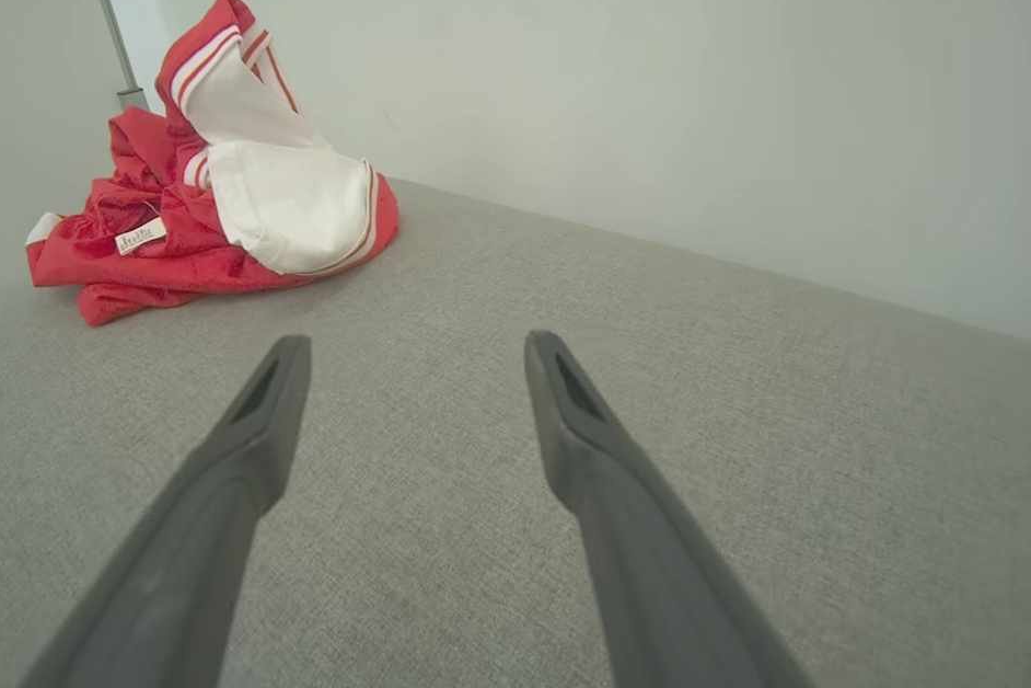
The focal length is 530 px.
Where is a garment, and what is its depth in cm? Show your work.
Location: (233, 209)
Opposite edges: (109, 320), (305, 120)
Size in pixels = √((305 - 109)² + (320 - 120)²) = 280 px
Real size ≈ 18.6 cm
Distance from the camera = focal length × real size / size in pixels = 530 × 18.6 / 280 = 35.2 cm
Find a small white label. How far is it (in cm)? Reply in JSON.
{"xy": [151, 231], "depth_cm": 34.8}
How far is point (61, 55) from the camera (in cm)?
87.8
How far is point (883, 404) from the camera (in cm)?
23.4
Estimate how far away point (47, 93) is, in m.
0.875
